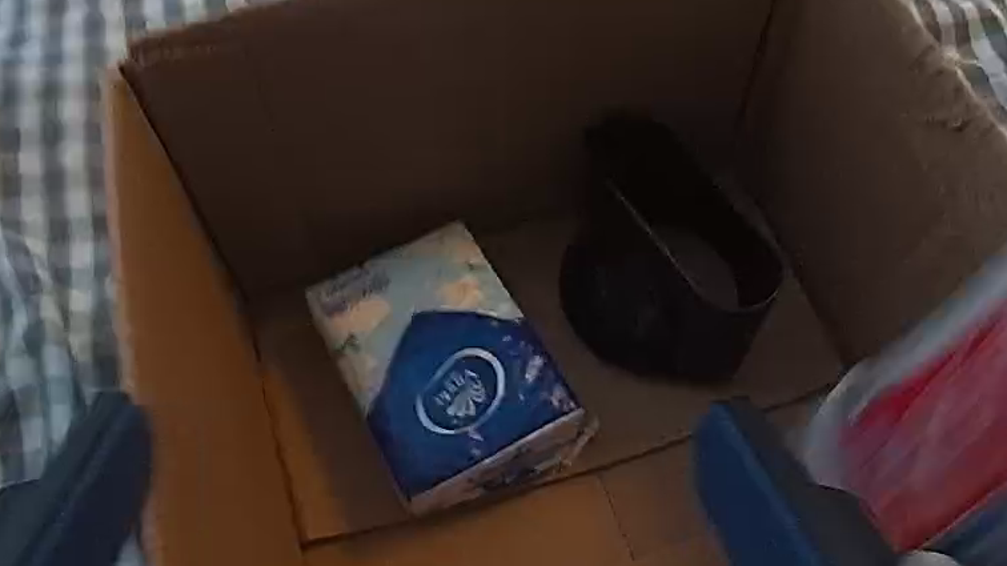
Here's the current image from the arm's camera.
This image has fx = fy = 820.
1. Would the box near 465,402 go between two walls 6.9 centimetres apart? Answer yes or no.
yes
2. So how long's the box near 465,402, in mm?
Measured along its longest side, the box near 465,402 is about 77 millimetres.
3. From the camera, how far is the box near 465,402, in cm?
From the viewpoint of this photo, the box near 465,402 is 21.4 centimetres away.
